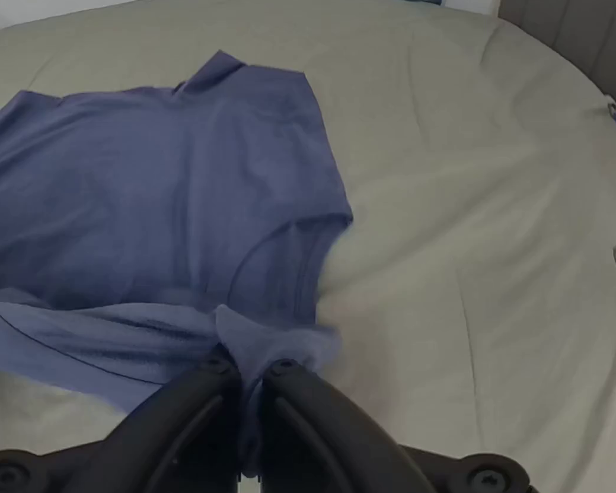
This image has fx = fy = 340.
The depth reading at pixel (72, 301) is 23.0 centimeters.
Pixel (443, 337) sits 25.3 centimeters from the camera.
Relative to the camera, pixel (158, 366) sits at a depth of 16.8 centimeters.
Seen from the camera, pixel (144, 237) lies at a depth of 27.4 centimeters.
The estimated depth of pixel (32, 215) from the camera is 26.7 centimeters.
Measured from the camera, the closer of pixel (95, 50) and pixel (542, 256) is pixel (542, 256).
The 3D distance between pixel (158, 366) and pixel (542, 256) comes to 35.2 centimeters.
